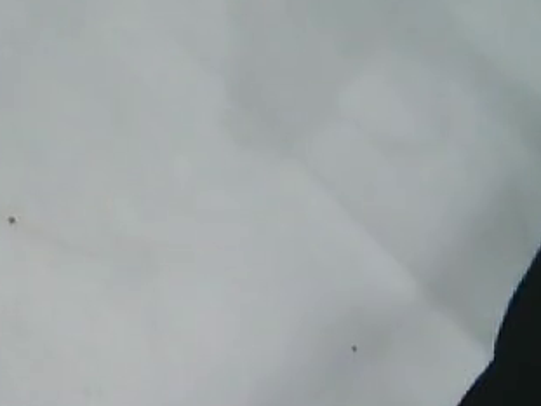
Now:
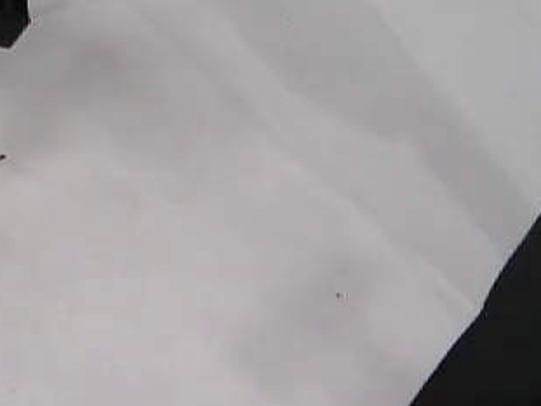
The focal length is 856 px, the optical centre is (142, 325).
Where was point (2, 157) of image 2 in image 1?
[12, 220]
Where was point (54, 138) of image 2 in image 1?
[64, 192]
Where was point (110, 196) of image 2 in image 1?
[124, 256]
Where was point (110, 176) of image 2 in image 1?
[123, 233]
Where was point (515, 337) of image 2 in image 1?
[522, 379]
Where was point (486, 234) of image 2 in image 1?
[496, 266]
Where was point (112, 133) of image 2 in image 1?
[123, 180]
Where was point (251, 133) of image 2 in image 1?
[265, 168]
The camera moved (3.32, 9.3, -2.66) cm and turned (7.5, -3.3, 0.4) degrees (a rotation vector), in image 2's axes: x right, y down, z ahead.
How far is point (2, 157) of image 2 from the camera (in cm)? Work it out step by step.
Match in image 1: (12, 220)
Lens distortion: small
Corrected for the turn = (12, 220) rotated by (-7.5, 3.3, -0.4) degrees = (63, 334)
Shift in y = 334 − 157 = 177 px
Pixels from centre = 334 − 325 = 9 px
Depth = (focal length × move down − pixels from centre × move ahead) / shift = (856 × 9.3 − 9 × (-2.66)) / 177 = (7960.8 − (-23.94)) / 177 = 7984.74 / 177 = 45.1 cm
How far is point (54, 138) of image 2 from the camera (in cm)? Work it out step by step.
Match in image 1: (64, 192)
Lens distortion: small
Corrected for the turn = (64, 192) rotated by (-7.5, 3.3, -0.4) degrees = (114, 306)
Shift in y = 306 − 138 = 168 px
Pixels from centre = 306 − 325 = -19 px
Depth = (focal length × move down − pixels from centre × move ahead) / shift = (856 × 9.3 − (-19) × (-2.66)) / 168 = (7960.8 − 50.54) / 168 = 7910.26 / 168 = 47.1 cm
